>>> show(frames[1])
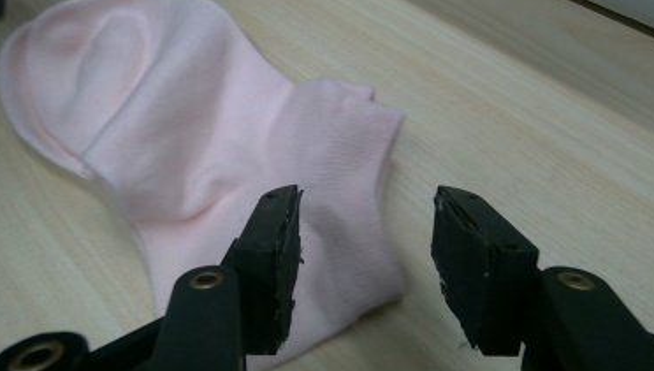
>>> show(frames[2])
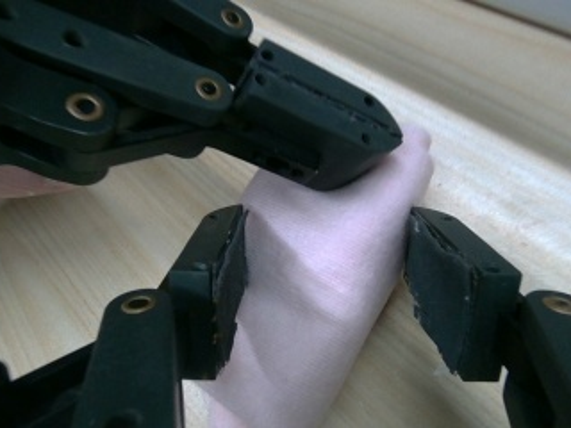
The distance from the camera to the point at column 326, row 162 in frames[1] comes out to 112 millimeters.
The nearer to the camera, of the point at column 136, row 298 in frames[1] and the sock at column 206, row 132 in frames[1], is the point at column 136, row 298 in frames[1].
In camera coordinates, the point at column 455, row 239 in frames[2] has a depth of 74 millimeters.
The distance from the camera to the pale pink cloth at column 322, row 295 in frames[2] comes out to 81 millimeters.
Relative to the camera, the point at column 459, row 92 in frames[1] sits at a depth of 150 millimeters.
